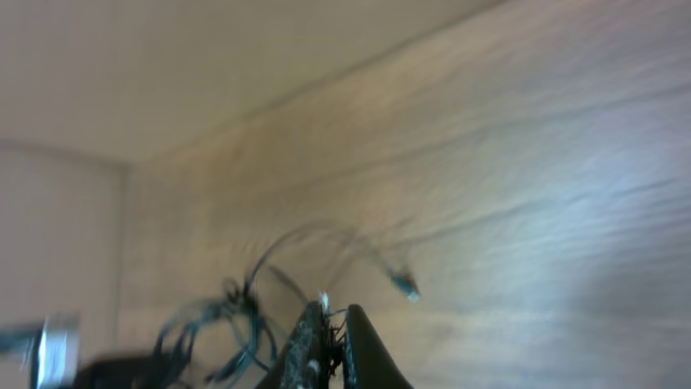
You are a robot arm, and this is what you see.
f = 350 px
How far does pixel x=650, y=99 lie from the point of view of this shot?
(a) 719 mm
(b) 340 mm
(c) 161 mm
(b)
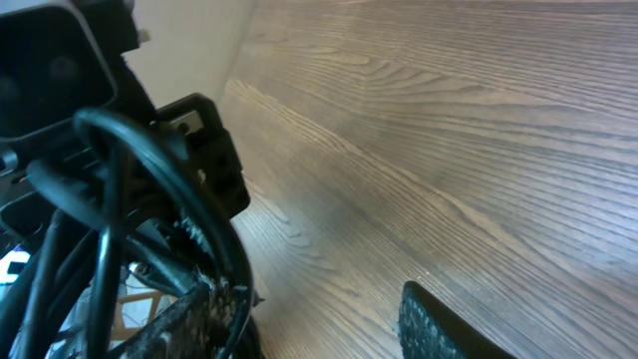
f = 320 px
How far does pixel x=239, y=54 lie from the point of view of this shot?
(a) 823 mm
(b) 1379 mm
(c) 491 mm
(a)
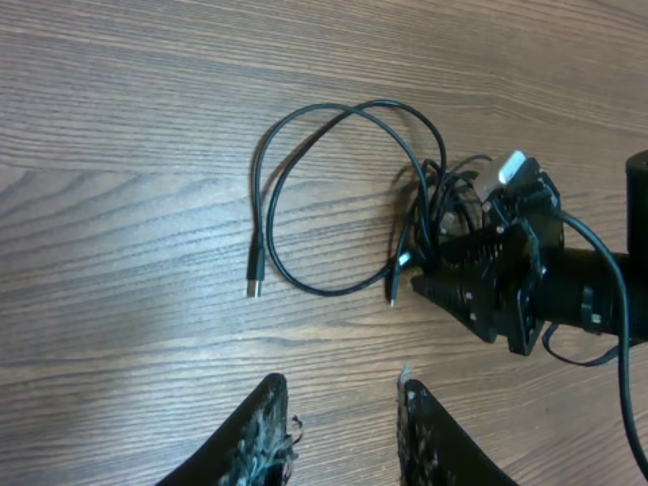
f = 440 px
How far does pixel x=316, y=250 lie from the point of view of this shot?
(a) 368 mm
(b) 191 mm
(a)
